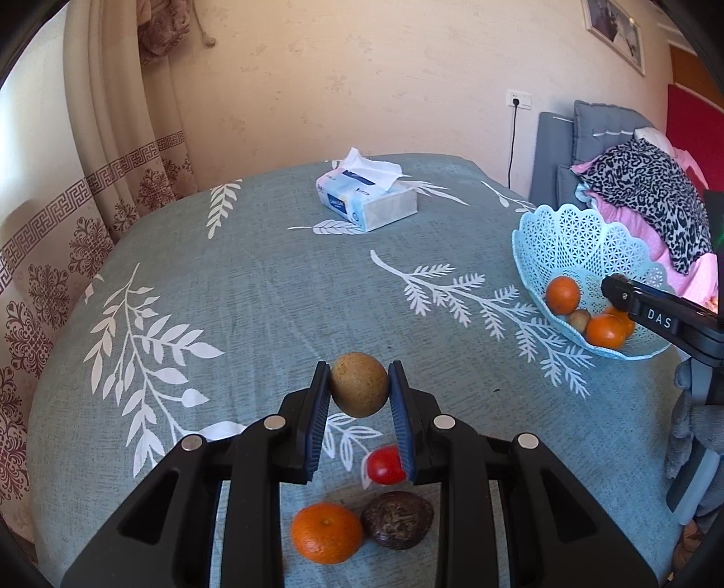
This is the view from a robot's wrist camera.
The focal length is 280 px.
Of the small red fruit at (x=385, y=465) and the tissue box at (x=367, y=197), which has the smaller depth? -> The small red fruit.
Which sits in front relative to the camera, the round brownish-green fruit at (x=359, y=391) or the basket at (x=566, y=217)? -> The round brownish-green fruit.
Estimate depth: the leaf-print tablecloth at (x=249, y=294). -> About 0.281m.
Pick the nearer of the dark wrinkled fruit at (x=397, y=520) and point (x=451, y=282). -> The dark wrinkled fruit at (x=397, y=520).
Point (x=418, y=491) is less than 0.059m from camera, true? -> No.
What's the front-to-back distance from point (x=399, y=221) to point (x=420, y=121), relative to the camera? -> About 0.644m.
Point (x=415, y=91) is how far from the camera? -> About 0.908m.
